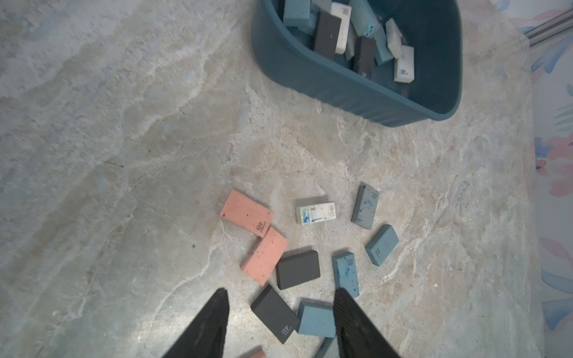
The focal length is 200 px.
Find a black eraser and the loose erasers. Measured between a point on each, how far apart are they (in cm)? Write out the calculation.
Black eraser: pixel (275, 312), depth ~ 18.3 cm
Loose erasers: pixel (297, 269), depth ~ 19.5 cm
Difference in the image plane ~ 3.9 cm
Depth difference = 19.5 - 18.3 = 1.2 cm
Distance = sqrt(difference in the image plane**2 + depth difference**2) = sqrt(3.9**2 + 1.2**2) = 4.1 cm
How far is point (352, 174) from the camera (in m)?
0.242
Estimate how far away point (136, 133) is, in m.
0.157
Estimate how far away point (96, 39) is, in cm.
15.0
